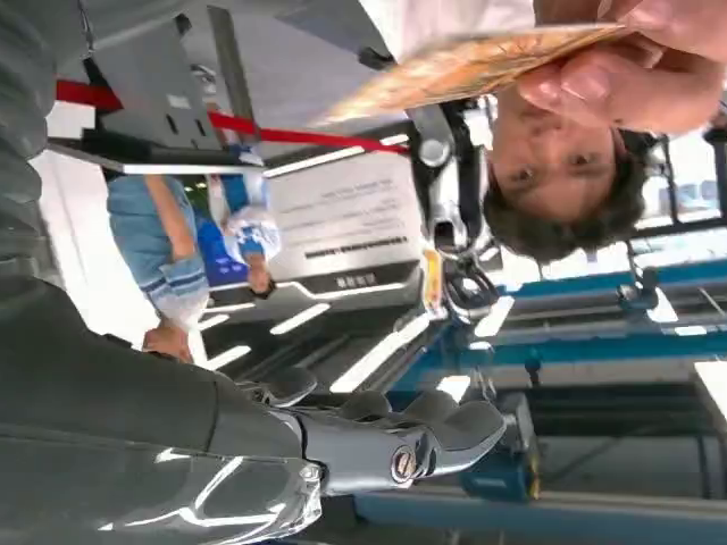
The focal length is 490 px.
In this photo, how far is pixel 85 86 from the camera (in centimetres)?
113.9

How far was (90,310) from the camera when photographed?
2950 millimetres

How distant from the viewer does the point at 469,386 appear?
11.413 ft

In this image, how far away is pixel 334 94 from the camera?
13.623 feet

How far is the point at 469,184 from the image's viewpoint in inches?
64.86

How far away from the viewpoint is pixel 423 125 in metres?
1.57
